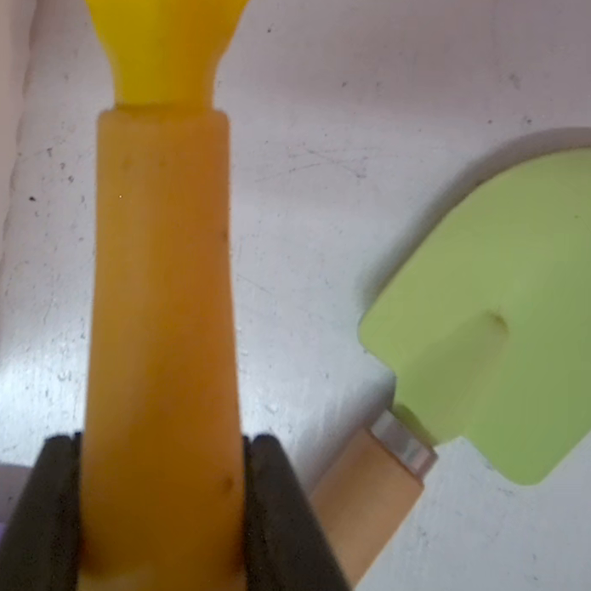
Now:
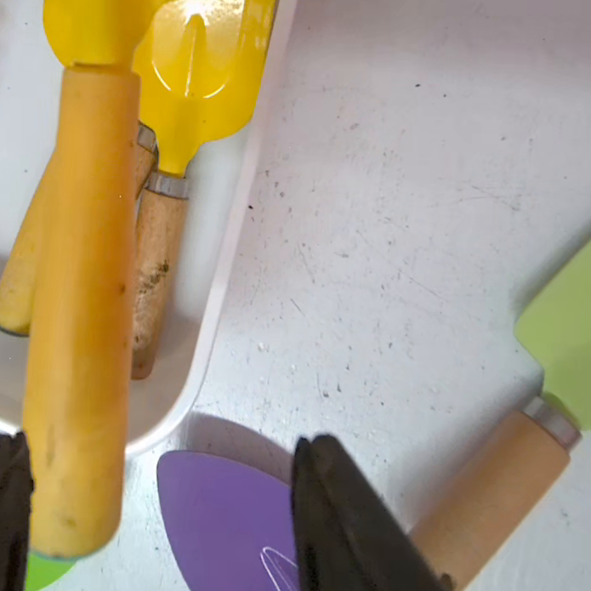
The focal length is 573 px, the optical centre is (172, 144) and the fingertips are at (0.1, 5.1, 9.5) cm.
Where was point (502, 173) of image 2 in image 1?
[343, 131]
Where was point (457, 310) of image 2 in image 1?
[295, 309]
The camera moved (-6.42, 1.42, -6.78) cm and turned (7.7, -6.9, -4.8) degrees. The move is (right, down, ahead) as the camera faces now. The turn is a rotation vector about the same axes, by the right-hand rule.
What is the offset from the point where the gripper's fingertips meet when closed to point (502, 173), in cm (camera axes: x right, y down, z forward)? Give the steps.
In image 1: (343, 131)
Lens distortion: small
With the camera's turn undone = (343, 131) rotated by (-7.7, 6.9, 4.8) degrees = (420, 228)
Shift in x = 420 - 502 = -82 px
Pixels from centre = 420 - 172 = 248 px
Depth = (focal length * move right - pixels from centre * move ahead) / shift = (573 * (-6.42) - 248 * (-6.78)) / (-82) = (-3678.66 - (-1681.44)) / (-82) = -1997.22 / (-82) = 24.4 cm
Right of the camera = (x - centre x) * depth / focal length = (502 - 172) * 24.4 / 573 = 14.1 cm
Down from the camera = (y - centre y) * depth / focal length = (173 - 144) * 24.4 / 573 = 1.2 cm
From the fingertips = (right, down, depth) - fingertips = (14.1, 1.2, 24.4) - (0.1, 5.1, 9.5) = (14.0, -3.9, 14.9) cm
If I closed now, would that point be between the fingertips? no
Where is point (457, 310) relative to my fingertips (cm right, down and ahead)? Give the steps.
In image 1: (295, 309)
Lens distortion: small
With the camera's turn undone = (295, 309) rotated by (-7.7, 6.9, 4.8) degrees = (359, 417)
Shift in y = 417 - 310 = 107 px
Pixels from centre = 417 - 144 = 273 px
Depth = (focal length * move down - pixels from centre * move ahead) / shift = (573 * 1.42 - 273 * (-6.78)) / 107 = (813.66 - (-1850.94)) / 107 = 2664.6 / 107 = 24.9 cm
Right of the camera ~ 12.5 cm
Down from the camera ~ 6.8 cm
From the fingertips = (right, down, depth) - fingertips = (12.5, 6.8, 24.9) - (0.1, 5.1, 9.5) = (12.4, 1.7, 15.4) cm
If I closed now, would that point be between the fingertips? no
